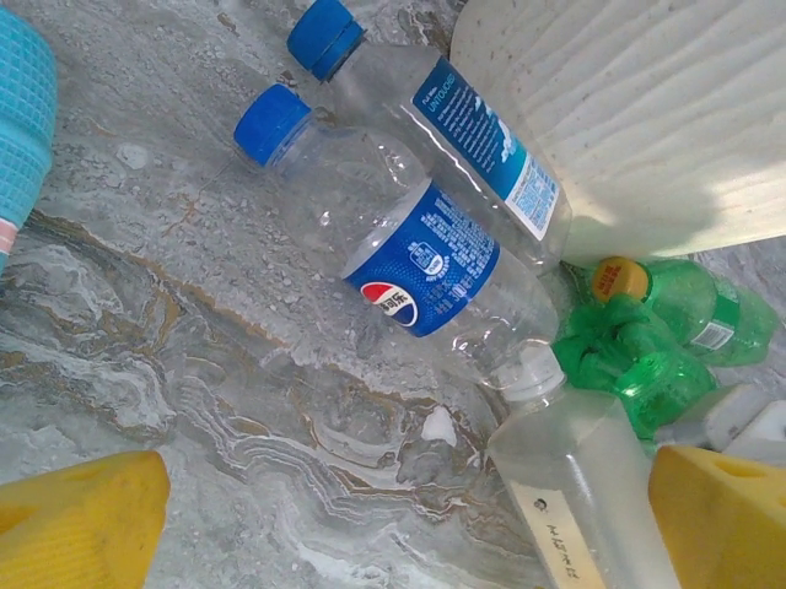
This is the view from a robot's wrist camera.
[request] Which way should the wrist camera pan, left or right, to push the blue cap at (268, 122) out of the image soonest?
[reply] right
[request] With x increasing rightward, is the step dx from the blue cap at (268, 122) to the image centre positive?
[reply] yes
